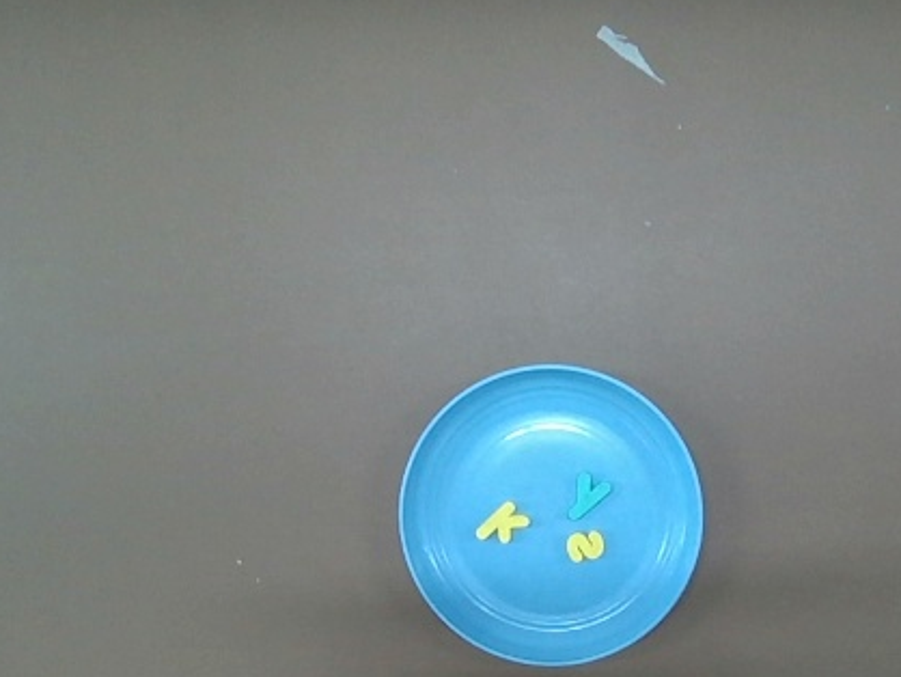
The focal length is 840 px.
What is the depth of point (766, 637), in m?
0.570
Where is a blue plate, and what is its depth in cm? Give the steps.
Pixel: (552, 501)
Endpoints: (399, 515), (701, 515)
Apparent size = 701 - 399 = 302 px
Actual size ≈ 19.6 cm
Distance = focal length × actual size / apparent size = 840 × 19.6 / 302 = 54.5 cm
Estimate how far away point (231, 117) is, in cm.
55.2
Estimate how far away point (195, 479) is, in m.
0.572
